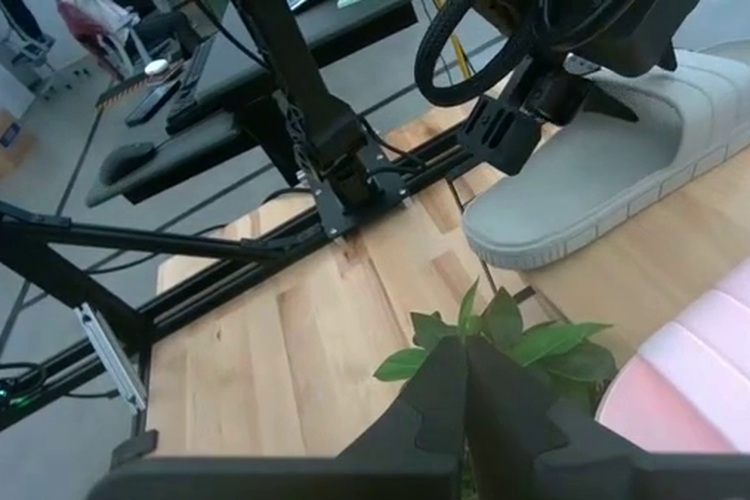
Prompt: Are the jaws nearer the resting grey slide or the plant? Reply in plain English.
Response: Measured against the resting grey slide and the plant, the gripper tips sit closer to the plant.

